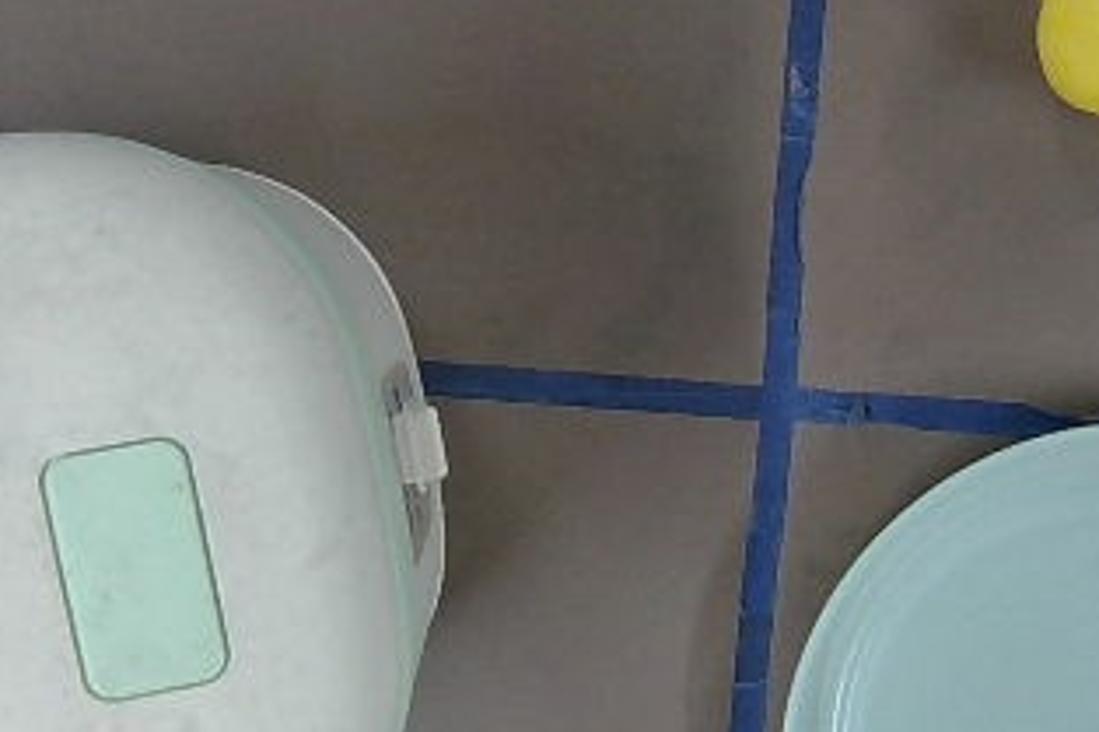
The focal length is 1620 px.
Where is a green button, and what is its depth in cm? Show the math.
Pixel: (124, 499)
Opposite edges: (110, 449), (163, 692)
Span in pixels = sqrt((163 - 110)^2 + (692 - 449)^2) = 249 px
Actual span ≈ 4.5 cm
Depth = focal length * actual span / span in pixels = 1620 * 4.5 / 249 = 29.3 cm
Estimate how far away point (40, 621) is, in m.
0.287
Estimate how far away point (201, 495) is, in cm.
28.9
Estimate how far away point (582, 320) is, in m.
0.473
